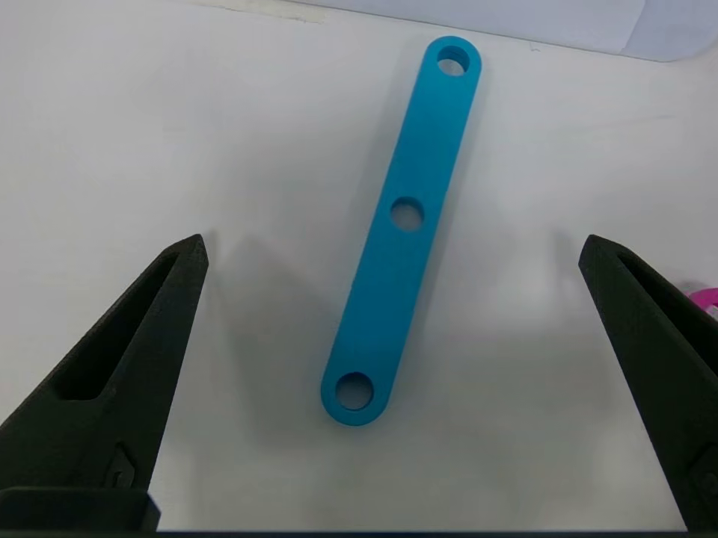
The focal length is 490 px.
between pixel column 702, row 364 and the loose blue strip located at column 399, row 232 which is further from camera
The loose blue strip located at column 399, row 232
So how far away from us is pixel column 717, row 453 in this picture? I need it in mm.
Approximately 77mm
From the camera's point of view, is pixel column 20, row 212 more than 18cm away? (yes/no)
No
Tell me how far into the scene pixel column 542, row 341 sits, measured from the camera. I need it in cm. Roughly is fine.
Approximately 14cm
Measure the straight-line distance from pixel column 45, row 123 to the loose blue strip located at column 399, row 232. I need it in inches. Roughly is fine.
Approximately 4in
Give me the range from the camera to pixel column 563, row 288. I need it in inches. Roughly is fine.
Approximately 6in
